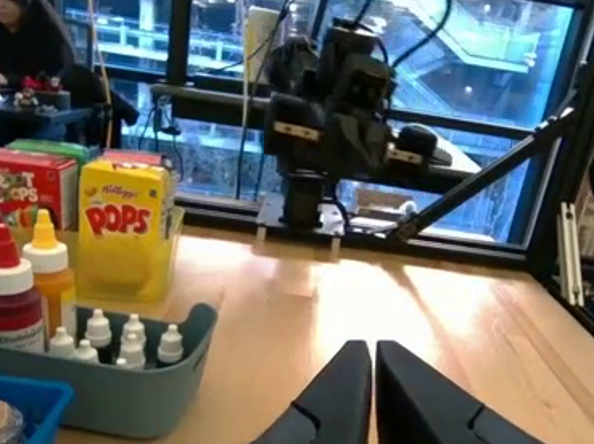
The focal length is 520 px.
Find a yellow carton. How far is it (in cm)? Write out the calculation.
Position in the image: (127, 237)
Edges: (123, 300), (129, 163)
Size in pixels = √((129 - 123)² + (300 - 163)²) = 137 px
True size ≈ 13.1 cm
Distance from the camera = focal length × true size / size in pixels = 520 × 13.1 / 137 = 49.7 cm
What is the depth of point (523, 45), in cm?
343.8
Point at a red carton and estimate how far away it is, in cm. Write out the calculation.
Position in the image: (23, 179)
Edges: (22, 226), (27, 151)
Size in pixels = √((27 - 22)² + (226 - 151)²) = 75 px
True size ≈ 6.8 cm
Distance from the camera = focal length × true size / size in pixels = 520 × 6.8 / 75 = 47.1 cm
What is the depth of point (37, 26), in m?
2.431
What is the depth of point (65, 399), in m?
0.272
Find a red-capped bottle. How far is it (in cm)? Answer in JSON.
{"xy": [10, 296], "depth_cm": 31.4}
